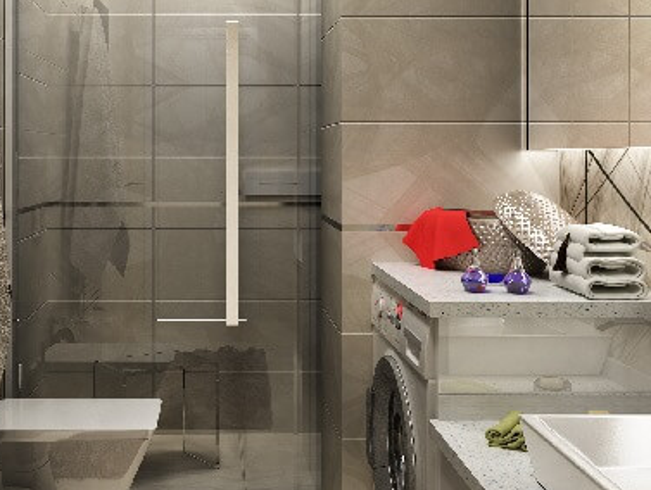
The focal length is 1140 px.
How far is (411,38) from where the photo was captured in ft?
11.2

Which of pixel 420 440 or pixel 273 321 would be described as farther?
pixel 273 321

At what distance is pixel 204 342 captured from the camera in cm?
432

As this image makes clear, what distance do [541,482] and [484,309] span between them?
68 cm

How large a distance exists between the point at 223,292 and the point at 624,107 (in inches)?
83.6

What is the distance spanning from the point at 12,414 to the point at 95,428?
17.1 inches

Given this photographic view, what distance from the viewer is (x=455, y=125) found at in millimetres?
3446

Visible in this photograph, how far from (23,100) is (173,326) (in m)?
0.97

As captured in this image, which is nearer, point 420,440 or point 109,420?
point 420,440

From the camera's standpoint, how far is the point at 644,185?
261 centimetres

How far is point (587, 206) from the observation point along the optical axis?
307 cm

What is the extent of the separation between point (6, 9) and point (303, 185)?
3.95 ft

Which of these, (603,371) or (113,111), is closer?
(603,371)

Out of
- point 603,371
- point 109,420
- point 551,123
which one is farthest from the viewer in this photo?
point 109,420

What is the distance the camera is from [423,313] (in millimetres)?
2611

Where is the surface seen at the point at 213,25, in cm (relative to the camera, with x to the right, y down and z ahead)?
(-41, -81, 422)

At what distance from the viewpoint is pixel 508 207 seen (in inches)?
120

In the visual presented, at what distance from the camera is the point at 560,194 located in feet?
11.0

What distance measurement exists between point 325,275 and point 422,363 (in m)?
1.38

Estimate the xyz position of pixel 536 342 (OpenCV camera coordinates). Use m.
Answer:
(0.46, 0.21, 2.50)

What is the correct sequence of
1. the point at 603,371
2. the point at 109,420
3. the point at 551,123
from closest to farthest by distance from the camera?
1. the point at 603,371
2. the point at 551,123
3. the point at 109,420

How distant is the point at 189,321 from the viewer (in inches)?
170

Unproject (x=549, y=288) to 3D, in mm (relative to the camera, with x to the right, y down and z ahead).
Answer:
(535, 106, 2701)
